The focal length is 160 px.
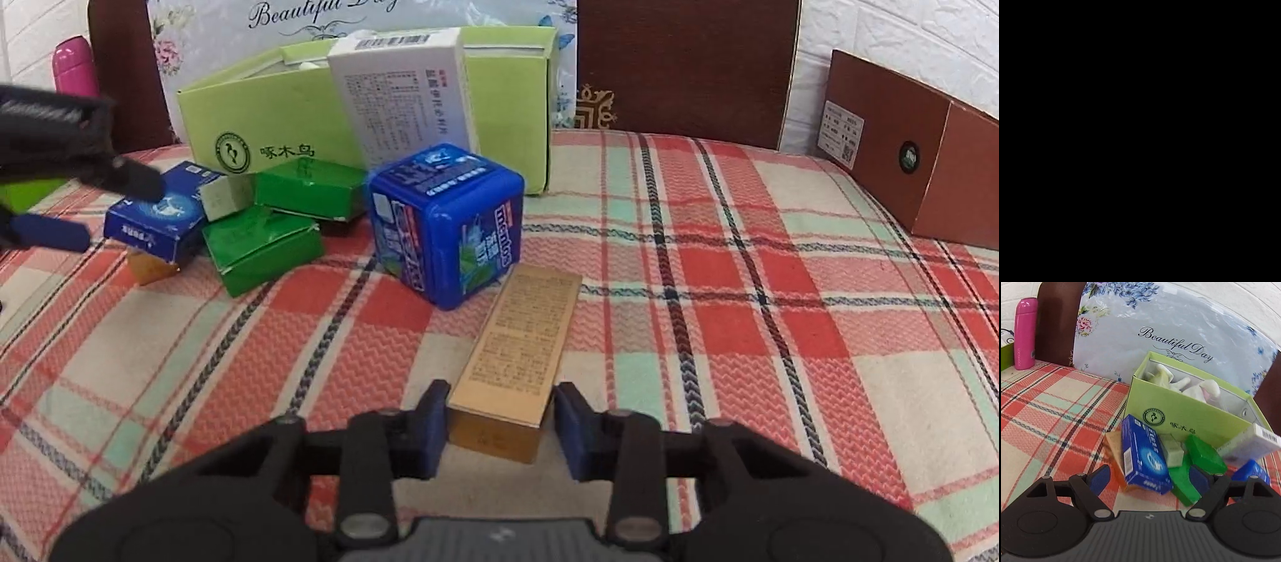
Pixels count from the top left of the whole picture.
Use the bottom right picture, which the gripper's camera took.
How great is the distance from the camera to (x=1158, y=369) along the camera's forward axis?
34.4 centimetres

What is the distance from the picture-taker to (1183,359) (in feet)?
1.088

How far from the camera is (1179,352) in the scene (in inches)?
12.79

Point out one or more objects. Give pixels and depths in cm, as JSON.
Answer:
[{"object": "flat blue box", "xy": [1145, 453], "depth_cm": 17.9}, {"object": "light green carton", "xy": [1183, 415], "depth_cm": 23.5}]

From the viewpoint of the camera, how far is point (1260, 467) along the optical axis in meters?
0.204

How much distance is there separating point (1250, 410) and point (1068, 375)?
0.442m

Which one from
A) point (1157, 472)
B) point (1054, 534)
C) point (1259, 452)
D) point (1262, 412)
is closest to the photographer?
point (1054, 534)

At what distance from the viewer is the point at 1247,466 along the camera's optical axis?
0.667 ft

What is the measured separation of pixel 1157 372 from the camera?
1.147 feet

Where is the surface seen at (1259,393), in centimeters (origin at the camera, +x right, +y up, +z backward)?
(31.4, 7.9, -33.5)

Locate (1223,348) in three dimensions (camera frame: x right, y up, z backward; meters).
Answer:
(0.180, 0.166, -0.294)

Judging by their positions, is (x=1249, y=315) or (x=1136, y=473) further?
(x=1249, y=315)

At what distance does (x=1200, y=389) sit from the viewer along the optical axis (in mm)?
279

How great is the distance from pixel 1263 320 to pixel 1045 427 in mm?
508

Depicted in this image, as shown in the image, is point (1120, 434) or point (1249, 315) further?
point (1249, 315)

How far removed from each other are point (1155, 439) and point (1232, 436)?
0.135m

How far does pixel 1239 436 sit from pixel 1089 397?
0.269 meters

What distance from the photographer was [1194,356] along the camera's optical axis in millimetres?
323
